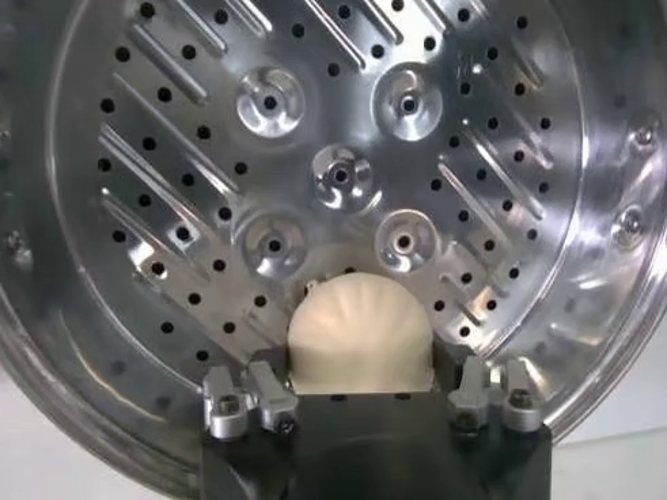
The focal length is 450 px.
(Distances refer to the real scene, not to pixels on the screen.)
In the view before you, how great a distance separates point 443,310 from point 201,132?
0.543 feet

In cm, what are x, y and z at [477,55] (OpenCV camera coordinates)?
(7.6, -10.3, 23.5)

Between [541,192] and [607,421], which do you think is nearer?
[541,192]

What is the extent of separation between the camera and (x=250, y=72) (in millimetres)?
223

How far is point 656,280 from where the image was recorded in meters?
0.196

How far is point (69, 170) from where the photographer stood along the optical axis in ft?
0.723

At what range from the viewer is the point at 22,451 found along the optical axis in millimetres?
404

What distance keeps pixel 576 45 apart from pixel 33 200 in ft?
0.908

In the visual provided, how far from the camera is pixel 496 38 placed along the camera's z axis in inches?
9.23

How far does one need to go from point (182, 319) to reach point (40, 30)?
0.147m

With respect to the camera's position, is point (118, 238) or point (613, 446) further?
point (613, 446)

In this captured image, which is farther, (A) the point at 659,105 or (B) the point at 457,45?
(B) the point at 457,45

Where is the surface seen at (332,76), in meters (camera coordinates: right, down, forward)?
(0.000, -0.087, 0.228)

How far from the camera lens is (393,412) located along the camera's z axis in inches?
6.28

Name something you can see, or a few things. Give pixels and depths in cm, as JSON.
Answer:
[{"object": "perforated tray", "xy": [362, 177], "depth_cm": 24.0}]

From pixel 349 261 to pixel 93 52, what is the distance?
0.521 feet

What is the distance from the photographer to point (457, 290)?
0.853ft

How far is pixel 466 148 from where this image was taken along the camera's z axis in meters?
0.244
